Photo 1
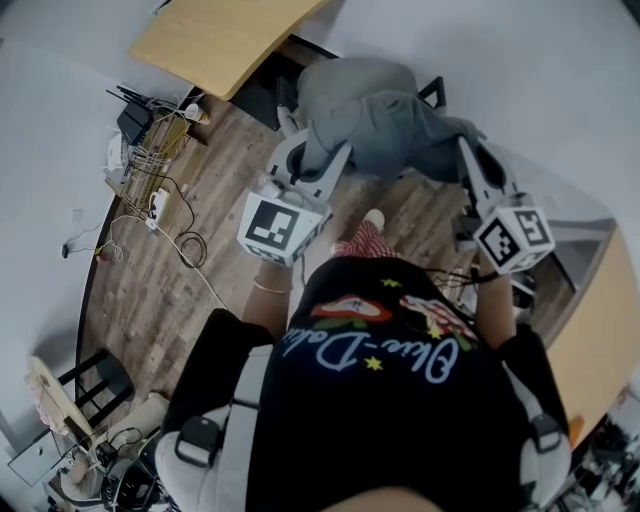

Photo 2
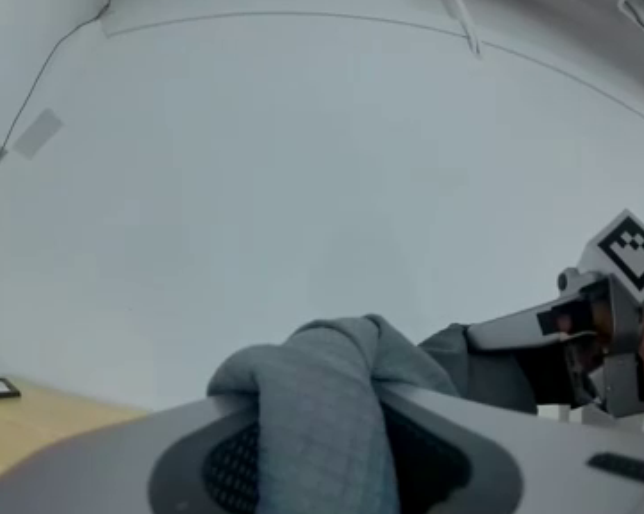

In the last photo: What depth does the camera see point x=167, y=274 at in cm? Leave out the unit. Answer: 66.0
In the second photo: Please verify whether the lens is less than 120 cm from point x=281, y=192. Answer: yep
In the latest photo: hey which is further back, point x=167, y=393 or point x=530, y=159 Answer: point x=530, y=159
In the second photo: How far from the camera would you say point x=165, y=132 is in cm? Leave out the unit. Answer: 73.2
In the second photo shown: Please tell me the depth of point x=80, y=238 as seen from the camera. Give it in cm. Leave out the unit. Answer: 64.8
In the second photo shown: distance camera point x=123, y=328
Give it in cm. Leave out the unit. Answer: 62.0
